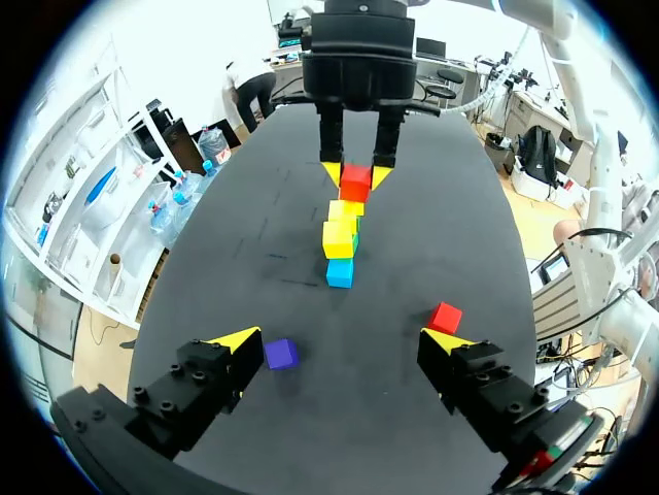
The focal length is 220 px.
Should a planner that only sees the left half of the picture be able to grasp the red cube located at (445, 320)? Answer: no
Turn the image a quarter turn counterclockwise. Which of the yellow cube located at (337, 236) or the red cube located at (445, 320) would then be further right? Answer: the red cube
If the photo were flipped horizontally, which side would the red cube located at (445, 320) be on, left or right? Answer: left
